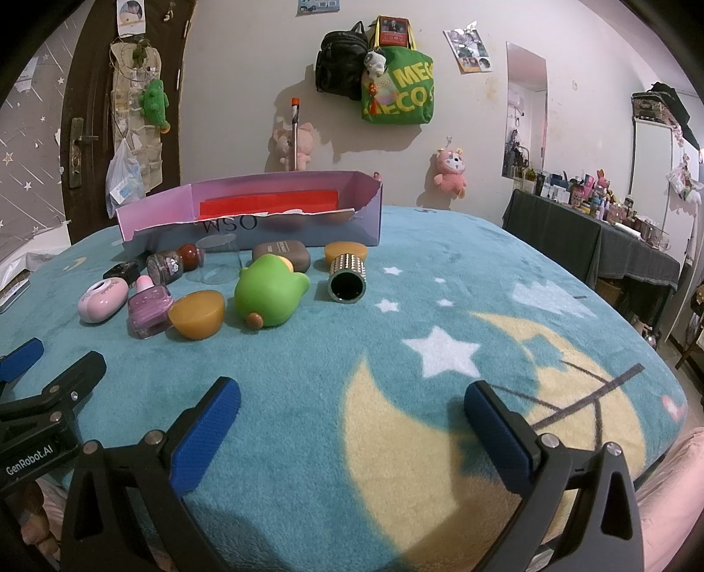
depth at the surface at (359,513):
6.9 cm
the green toy @ (268,295) range from camera:
14.5 cm
nearer item, the surface at (495,279) vs the surface at (284,360):
the surface at (284,360)
farthest of the surface at (230,495) and the surface at (286,379):
the surface at (286,379)
the surface at (443,192) depth value:
125.8 cm
Distance (the surface at (495,279), the green toy @ (268,295)):
19.6 cm
camera depth of the surface at (231,148):
110.6 cm
3D distance between the surface at (230,495) and the surface at (286,379):
6.2 cm
